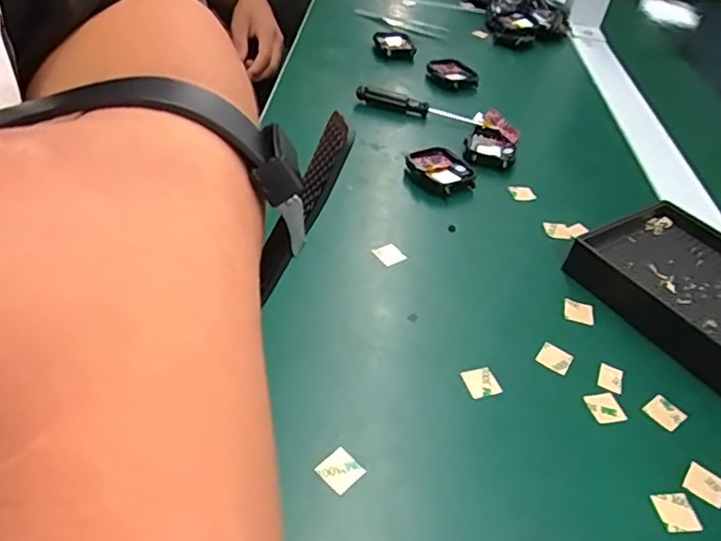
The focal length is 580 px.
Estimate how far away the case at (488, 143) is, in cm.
43.2
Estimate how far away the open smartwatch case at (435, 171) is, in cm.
40.3
